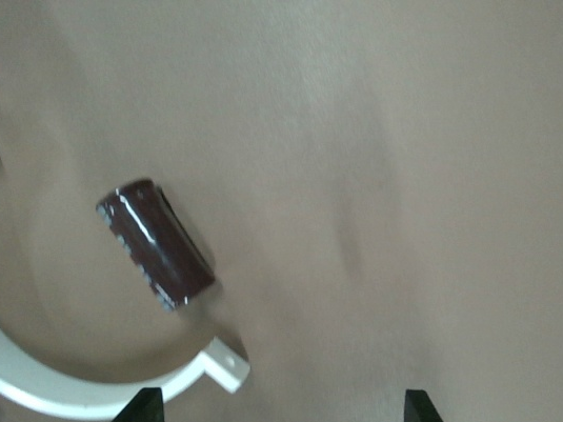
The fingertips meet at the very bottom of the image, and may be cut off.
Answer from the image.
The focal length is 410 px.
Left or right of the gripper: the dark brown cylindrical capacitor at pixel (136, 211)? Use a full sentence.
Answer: Aligning the TCP with the dark brown cylindrical capacitor at pixel (136, 211) requires a shift to the left.
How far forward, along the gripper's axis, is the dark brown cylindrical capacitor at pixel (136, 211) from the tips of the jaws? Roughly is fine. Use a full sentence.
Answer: Along the tool axis, the dark brown cylindrical capacitor at pixel (136, 211) sits beyond the tool tip by 3 centimetres.
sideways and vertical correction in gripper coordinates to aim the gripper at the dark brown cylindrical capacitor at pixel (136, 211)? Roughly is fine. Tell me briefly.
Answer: Go 7 centimetres to the left and 8 centimetres up.
